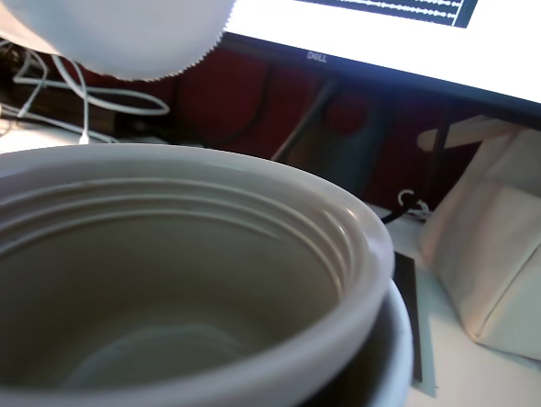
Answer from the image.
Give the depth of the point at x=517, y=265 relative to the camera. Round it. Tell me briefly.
Close to 23 cm.

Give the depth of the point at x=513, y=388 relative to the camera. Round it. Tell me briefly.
Close to 20 cm.

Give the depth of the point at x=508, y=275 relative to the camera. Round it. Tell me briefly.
Close to 23 cm.

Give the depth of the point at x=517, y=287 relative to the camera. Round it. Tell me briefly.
Close to 22 cm.

